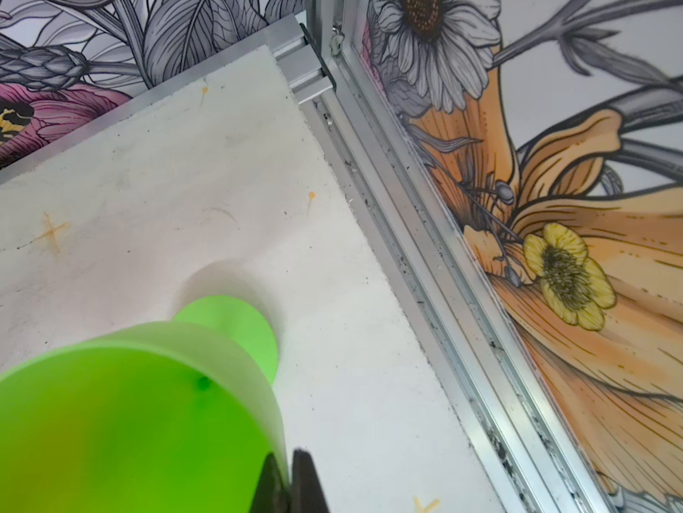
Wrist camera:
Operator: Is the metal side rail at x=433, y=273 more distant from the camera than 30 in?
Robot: no
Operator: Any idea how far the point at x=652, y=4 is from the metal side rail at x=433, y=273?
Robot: 7.7 in
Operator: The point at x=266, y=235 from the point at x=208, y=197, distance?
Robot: 2.0 in
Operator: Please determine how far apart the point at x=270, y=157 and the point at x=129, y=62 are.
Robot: 5.0 in
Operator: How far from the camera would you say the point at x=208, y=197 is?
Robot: 10.3 in
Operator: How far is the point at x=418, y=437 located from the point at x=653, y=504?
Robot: 5.6 in
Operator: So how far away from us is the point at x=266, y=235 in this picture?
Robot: 10.3 in
